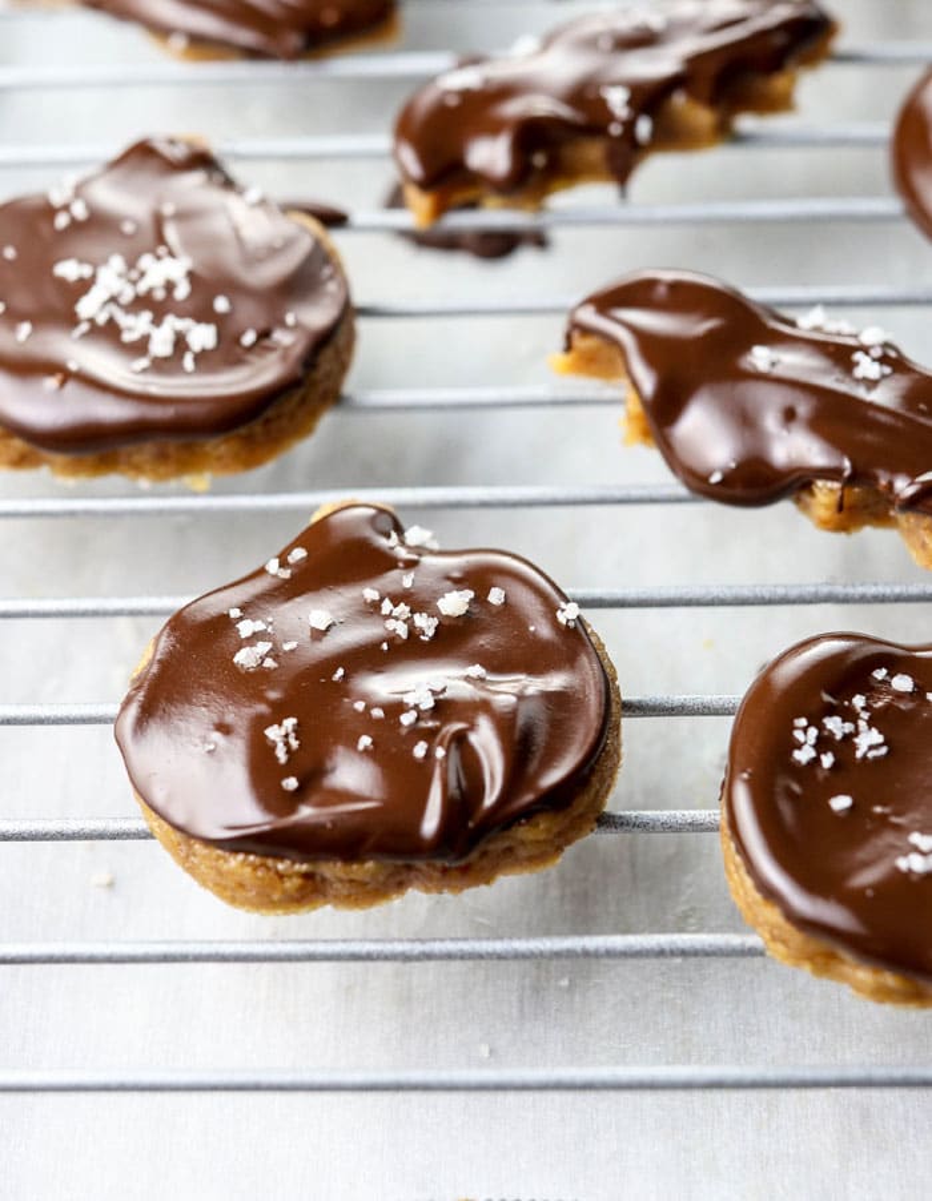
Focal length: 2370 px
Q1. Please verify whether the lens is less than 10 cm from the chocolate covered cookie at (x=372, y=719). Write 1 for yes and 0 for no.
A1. 0

